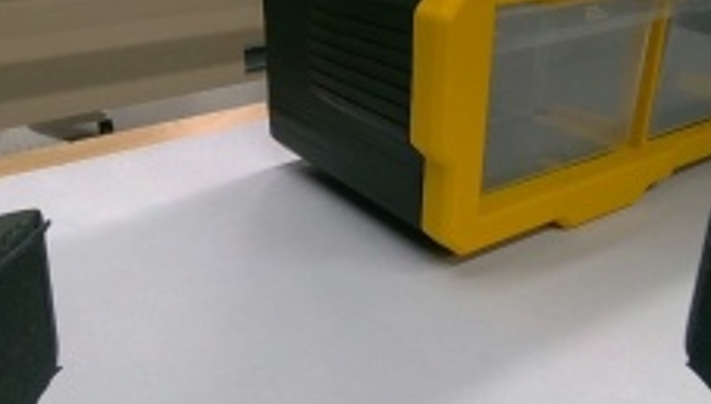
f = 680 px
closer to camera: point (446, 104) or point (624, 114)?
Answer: Should be point (446, 104).
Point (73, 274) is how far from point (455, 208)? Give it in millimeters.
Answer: Looks like 164 millimetres.
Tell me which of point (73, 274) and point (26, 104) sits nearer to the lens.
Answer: Point (73, 274), it seems.
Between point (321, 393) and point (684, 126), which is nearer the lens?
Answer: That would be point (321, 393).
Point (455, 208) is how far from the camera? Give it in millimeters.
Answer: Its depth is about 272 millimetres.
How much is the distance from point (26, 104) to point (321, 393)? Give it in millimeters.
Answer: Approximately 1307 millimetres.
